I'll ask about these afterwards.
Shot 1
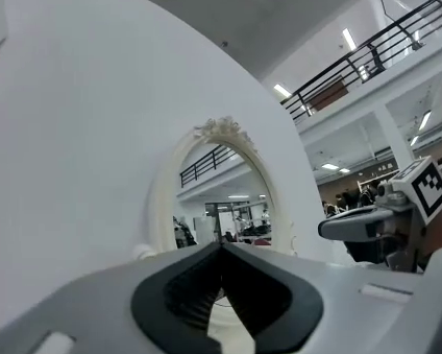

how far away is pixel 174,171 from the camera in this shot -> I'd say 19 inches.
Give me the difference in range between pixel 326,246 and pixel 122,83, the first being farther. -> Depth difference is 19 inches.
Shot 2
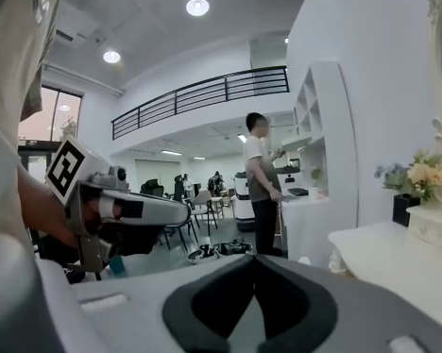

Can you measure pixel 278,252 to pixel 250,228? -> The distance is about 41 inches.
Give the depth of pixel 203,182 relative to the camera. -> Looks like 216 inches.
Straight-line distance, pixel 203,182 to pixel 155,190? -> Approximately 98 inches.
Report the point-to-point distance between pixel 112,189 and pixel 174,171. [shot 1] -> Around 8 inches, point to point.
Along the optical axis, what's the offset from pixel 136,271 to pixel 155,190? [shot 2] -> I'd say 52 inches.
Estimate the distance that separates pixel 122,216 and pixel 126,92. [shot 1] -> Somewhere around 18 inches.
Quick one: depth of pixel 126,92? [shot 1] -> It's roughly 20 inches from the lens.
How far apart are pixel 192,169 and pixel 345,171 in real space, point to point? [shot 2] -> Around 209 inches.
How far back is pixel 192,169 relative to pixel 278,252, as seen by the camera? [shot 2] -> By about 160 inches.
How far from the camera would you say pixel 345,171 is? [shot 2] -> I'd estimate 35 inches.
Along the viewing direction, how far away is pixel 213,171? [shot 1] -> It's roughly 26 inches from the lens.
